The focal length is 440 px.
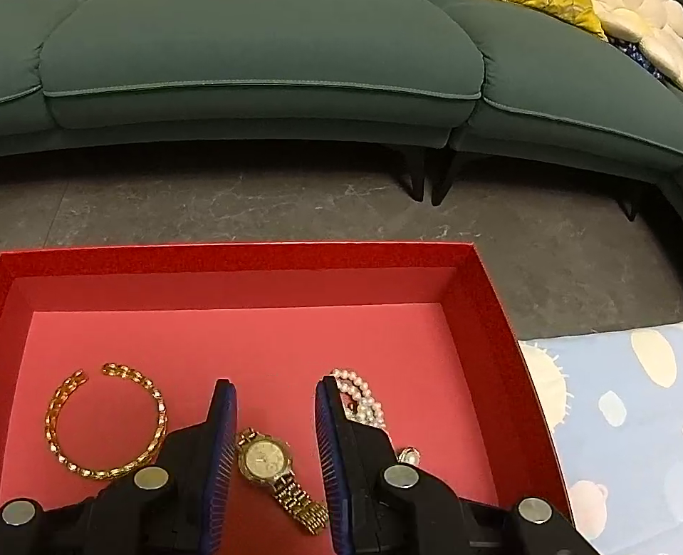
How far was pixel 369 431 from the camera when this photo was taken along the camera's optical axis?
9.6 cm

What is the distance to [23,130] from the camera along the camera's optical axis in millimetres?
553

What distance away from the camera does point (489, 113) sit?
69.8 centimetres

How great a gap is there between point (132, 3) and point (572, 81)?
786 millimetres

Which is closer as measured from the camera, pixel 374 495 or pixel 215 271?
pixel 374 495

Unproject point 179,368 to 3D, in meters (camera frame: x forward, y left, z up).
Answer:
(0.199, 0.077, -0.044)

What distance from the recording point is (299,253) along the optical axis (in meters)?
0.20

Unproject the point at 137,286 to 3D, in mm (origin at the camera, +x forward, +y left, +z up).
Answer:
(199, 99, -4)

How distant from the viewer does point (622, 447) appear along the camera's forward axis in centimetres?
21.5

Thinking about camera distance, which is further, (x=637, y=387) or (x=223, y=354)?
(x=637, y=387)

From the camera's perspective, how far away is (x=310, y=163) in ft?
3.14

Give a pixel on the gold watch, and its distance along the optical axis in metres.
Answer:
[276,472], 0.168 metres

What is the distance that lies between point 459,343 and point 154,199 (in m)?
0.74

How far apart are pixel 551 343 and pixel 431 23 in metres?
0.62

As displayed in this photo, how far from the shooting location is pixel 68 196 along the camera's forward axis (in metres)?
0.77

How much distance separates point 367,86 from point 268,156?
390 millimetres

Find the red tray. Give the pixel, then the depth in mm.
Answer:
(241,262), 201 mm

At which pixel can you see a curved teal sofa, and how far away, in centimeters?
(255,48), 55.6 centimeters

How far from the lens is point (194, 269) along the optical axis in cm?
19.9

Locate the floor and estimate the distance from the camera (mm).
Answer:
(204, 204), 821 mm

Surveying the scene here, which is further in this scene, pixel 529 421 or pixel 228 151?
pixel 228 151
